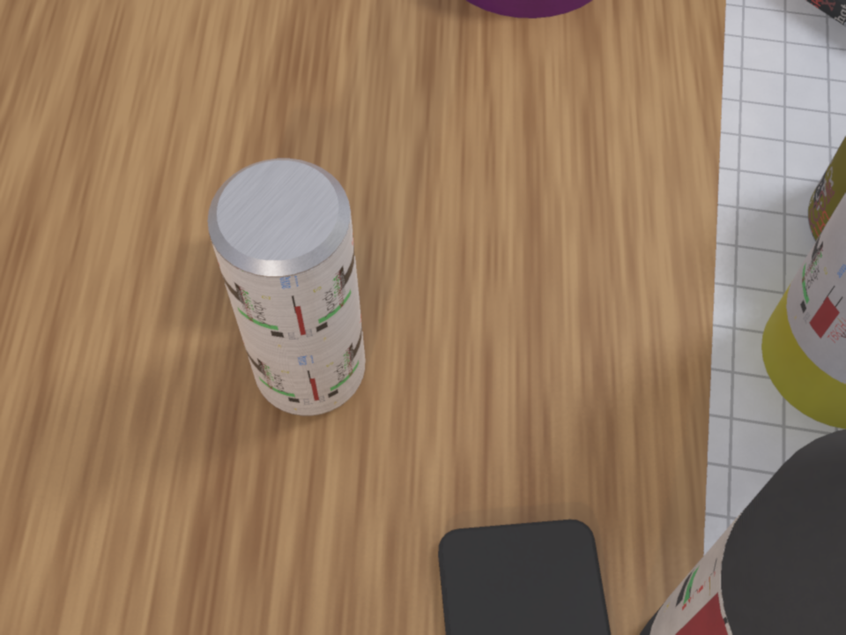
* **estimated 3D distance, the surface at (232, 191) to the can at pixel (292, 281):** 4.2cm
* **the can at pixel (292, 281) depth estimate:** 38.0cm
* **est. distance the surface at (274, 15) to the surface at (802, 310):** 34.6cm
* **straight-line distance the surface at (659, 218) to the surface at (321, 378):** 20.7cm
* **the surface at (232, 191) z-depth:** 38.9cm
* **the surface at (802, 310) distance from lens:** 45.4cm
* **depth to the surface at (590, 206):** 54.9cm
* **farther of the surface at (659, 218) and the surface at (124, 591):** the surface at (659, 218)
